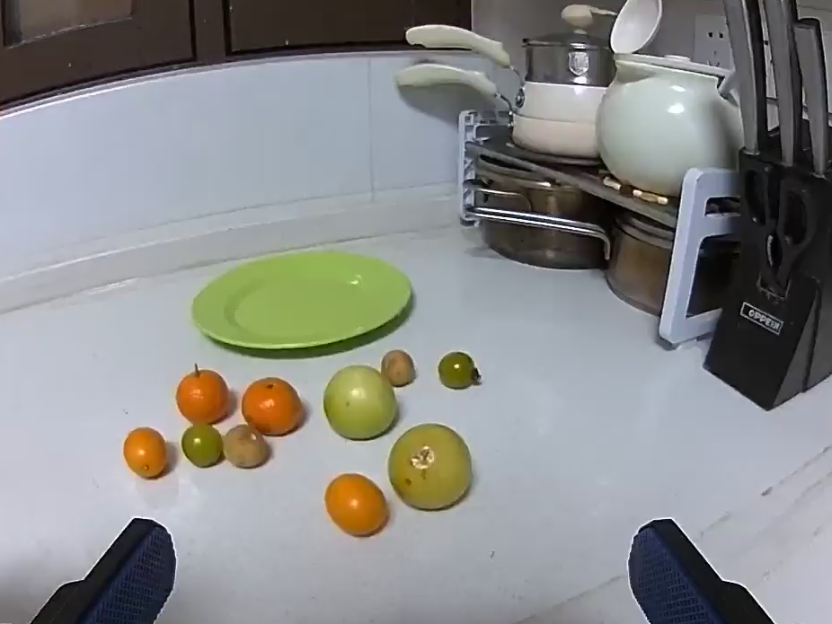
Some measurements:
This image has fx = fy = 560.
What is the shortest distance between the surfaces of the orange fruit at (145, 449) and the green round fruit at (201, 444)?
About 1.1 cm.
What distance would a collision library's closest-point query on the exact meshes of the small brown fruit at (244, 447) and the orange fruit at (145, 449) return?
About 4.0 cm.
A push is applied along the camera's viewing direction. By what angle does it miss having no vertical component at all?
About 26 deg.
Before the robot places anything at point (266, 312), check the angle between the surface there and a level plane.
About 3 deg.
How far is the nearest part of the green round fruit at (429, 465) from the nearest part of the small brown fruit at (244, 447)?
About 8.8 cm.
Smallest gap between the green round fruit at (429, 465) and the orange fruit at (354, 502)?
About 1.1 cm.
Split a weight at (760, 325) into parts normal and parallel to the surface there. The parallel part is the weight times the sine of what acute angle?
About 82 deg.
